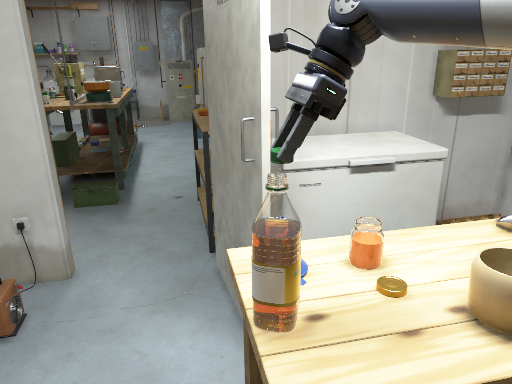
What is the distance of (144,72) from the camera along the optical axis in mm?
8397

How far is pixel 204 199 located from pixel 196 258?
796mm

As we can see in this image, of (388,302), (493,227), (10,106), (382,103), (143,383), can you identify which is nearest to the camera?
(388,302)

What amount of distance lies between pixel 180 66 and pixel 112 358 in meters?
6.849

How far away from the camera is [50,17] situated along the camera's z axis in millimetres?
7711

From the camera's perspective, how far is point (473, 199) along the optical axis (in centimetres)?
296.9

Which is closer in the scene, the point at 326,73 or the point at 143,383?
the point at 326,73

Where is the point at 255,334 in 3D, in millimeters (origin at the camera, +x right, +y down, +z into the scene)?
(-1, 244, 677)

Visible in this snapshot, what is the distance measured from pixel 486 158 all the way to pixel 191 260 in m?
2.240

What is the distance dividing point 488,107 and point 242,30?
2078mm

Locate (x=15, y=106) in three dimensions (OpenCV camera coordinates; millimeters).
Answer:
(-1286, -457, 2111)

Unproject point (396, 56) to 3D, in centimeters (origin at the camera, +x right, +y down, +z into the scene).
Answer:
(88.1, -84.9, 247.5)

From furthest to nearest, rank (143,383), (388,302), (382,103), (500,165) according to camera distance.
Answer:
1. (500,165)
2. (382,103)
3. (143,383)
4. (388,302)

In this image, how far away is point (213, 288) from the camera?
2373 millimetres

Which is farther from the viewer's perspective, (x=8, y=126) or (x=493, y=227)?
(x=8, y=126)

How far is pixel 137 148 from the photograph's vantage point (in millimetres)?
5898

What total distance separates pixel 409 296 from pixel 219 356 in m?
1.294

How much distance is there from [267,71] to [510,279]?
3.225ft

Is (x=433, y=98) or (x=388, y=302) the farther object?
(x=433, y=98)

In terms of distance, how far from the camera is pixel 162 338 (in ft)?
6.441

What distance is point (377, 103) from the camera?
2551mm

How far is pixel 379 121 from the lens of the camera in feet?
8.514

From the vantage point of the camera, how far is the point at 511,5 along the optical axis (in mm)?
412
